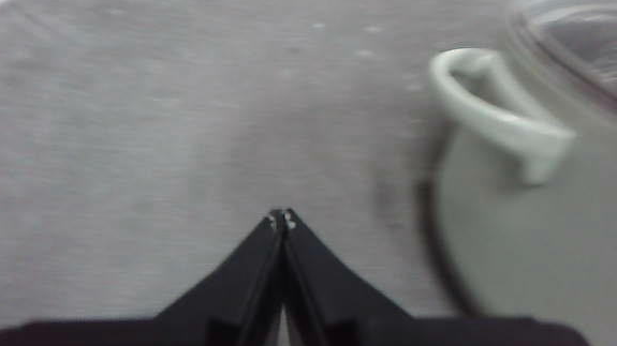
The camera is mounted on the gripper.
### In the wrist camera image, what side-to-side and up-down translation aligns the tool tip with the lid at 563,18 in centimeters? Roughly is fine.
16 centimeters right / 3 centimeters up.

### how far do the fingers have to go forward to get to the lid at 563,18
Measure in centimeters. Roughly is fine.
17 centimeters.

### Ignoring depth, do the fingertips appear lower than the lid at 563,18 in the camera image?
Yes.

